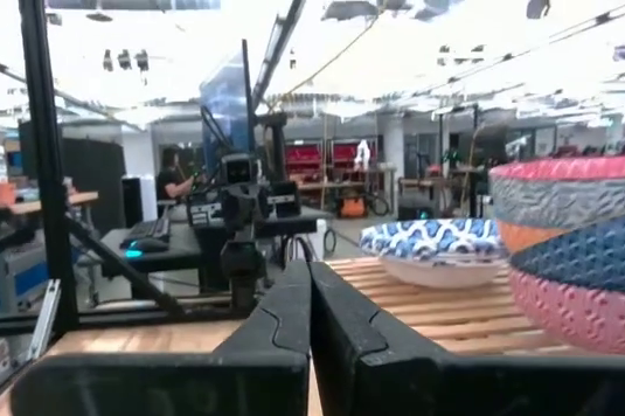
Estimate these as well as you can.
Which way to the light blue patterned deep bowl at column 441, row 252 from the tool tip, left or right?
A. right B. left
A. right
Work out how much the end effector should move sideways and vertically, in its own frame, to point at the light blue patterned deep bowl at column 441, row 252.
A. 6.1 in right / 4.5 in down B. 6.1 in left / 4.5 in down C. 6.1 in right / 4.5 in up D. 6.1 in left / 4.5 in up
A. 6.1 in right / 4.5 in down
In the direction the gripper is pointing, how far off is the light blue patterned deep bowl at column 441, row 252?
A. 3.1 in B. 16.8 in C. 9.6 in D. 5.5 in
C. 9.6 in
